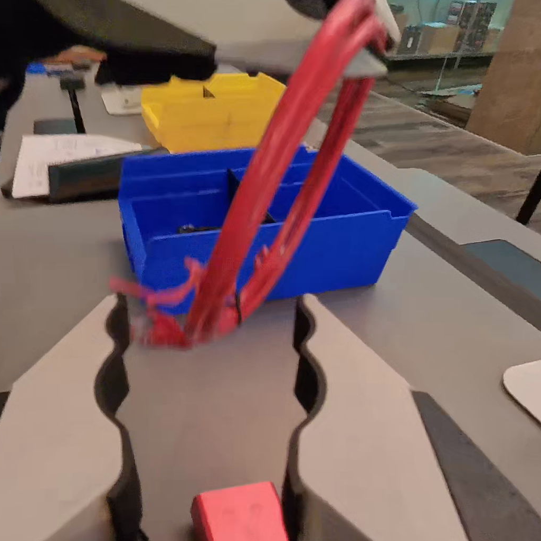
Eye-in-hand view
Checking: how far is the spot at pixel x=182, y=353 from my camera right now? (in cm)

40.0 centimeters.

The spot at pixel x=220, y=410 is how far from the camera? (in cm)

34.7 centimeters.

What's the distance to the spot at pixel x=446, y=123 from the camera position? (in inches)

149.5 inches.

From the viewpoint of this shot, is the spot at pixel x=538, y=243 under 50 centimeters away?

No.

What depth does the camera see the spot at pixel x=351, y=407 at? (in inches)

3.4 inches.

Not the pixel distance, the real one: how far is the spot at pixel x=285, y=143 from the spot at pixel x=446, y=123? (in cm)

403.7 centimeters.

